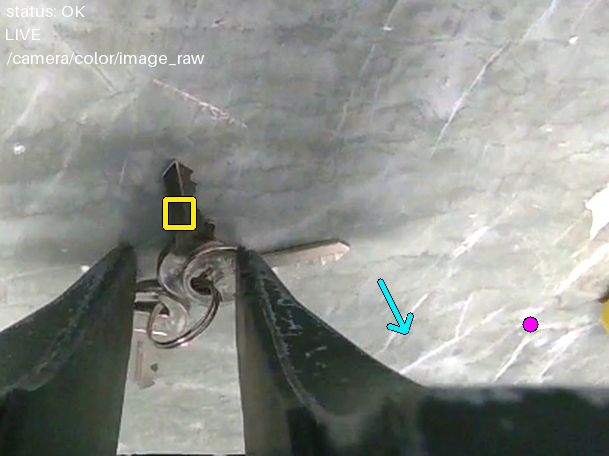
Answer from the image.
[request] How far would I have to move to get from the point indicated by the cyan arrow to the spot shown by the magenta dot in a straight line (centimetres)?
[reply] 3.7
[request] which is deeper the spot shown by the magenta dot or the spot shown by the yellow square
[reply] spot shown by the magenta dot
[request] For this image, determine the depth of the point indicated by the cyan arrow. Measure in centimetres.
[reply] 18.7
